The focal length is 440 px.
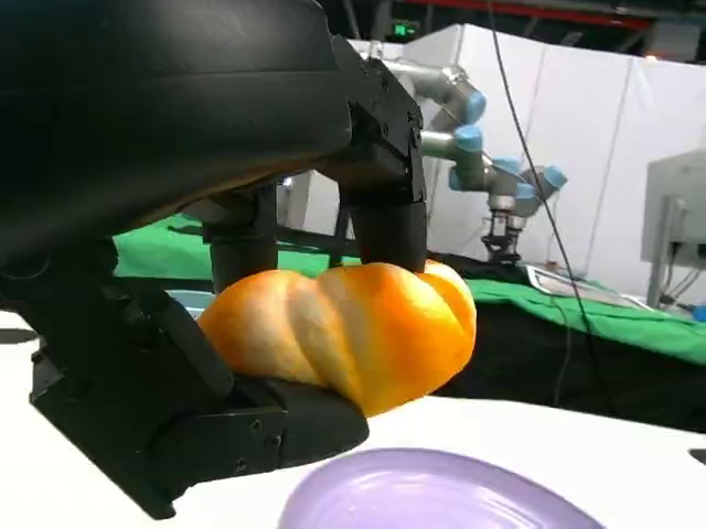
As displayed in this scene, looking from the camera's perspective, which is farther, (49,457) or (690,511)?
(690,511)

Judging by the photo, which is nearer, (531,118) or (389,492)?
(389,492)

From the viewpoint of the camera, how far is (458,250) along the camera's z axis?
2.030m

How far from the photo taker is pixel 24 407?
0.345 m

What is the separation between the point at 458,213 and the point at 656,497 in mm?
1739

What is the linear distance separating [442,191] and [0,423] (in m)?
1.893

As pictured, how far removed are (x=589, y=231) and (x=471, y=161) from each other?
106.2 centimetres

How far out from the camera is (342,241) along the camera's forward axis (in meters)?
0.808

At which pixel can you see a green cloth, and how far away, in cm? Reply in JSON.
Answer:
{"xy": [618, 314], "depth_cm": 78.3}

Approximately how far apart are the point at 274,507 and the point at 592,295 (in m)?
0.949

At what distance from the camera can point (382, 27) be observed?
154.90 inches

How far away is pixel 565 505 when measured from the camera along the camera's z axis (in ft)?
0.901

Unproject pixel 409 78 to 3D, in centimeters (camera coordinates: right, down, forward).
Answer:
(19.5, -72.4, 166.5)

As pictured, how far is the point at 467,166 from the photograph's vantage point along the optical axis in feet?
3.878

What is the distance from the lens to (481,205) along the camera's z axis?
6.579ft

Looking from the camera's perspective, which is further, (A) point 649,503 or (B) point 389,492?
(A) point 649,503

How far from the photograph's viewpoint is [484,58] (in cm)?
190.4

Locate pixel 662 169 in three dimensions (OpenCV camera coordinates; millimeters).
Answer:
(960, -309, 1360)
